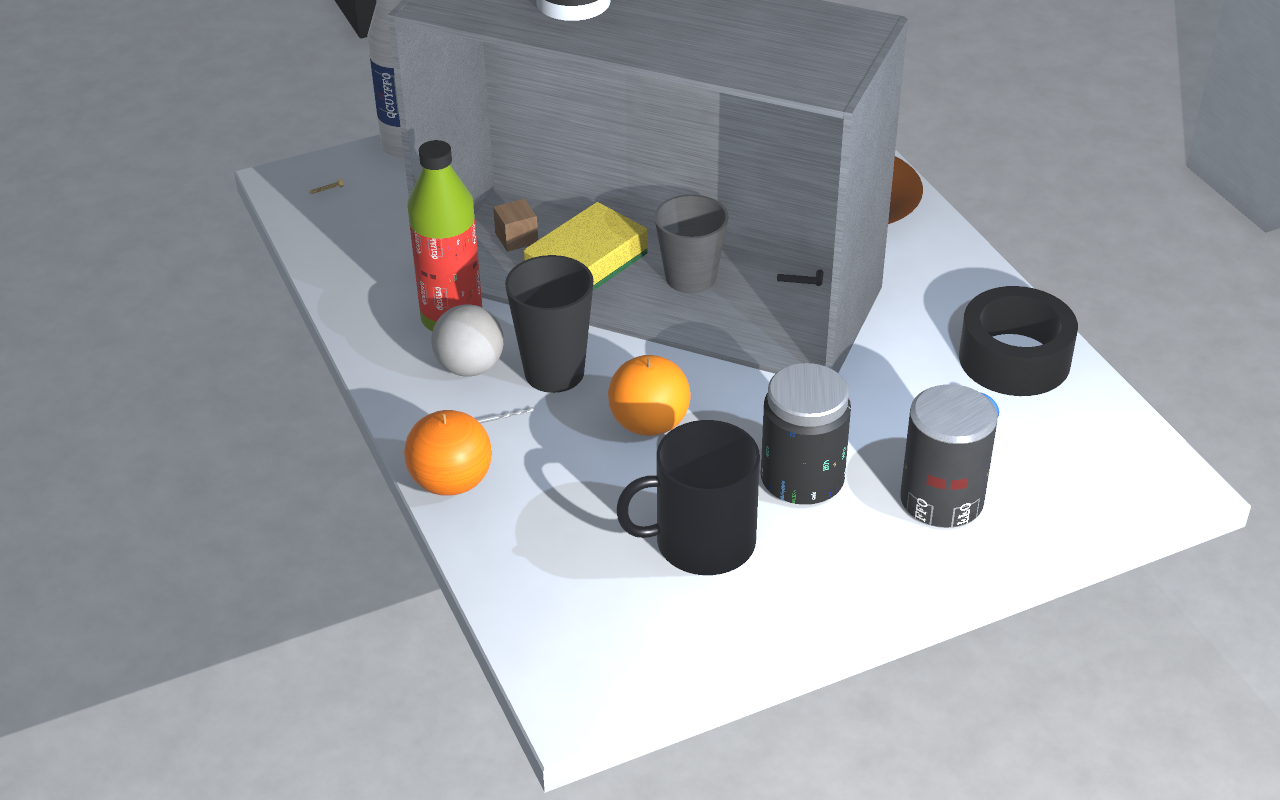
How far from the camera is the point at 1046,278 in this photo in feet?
10.847

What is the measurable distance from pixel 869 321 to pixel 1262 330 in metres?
1.598

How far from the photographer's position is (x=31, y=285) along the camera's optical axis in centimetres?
332.4

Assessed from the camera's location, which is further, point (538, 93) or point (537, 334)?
point (538, 93)

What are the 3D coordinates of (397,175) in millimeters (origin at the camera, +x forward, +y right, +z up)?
(2033, -266, 246)

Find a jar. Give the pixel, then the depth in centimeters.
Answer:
(805, 434), 158.4 centimeters

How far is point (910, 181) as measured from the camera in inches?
78.25

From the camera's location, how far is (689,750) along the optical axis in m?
2.543

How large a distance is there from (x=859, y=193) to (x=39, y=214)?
2.257 meters

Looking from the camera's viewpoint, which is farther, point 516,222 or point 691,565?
point 516,222

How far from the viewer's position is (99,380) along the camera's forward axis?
313.0 cm

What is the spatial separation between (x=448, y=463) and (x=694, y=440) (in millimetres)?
216

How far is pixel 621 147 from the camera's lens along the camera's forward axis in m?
1.894

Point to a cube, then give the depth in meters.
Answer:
(515, 224), 1.899 meters

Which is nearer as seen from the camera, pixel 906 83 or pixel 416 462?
pixel 416 462

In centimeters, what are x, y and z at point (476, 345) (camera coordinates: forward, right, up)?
(173.7, -15.3, 5.1)

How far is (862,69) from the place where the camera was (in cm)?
160.9

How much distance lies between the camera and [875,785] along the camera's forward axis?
2497 millimetres

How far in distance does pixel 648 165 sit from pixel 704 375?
0.823 ft
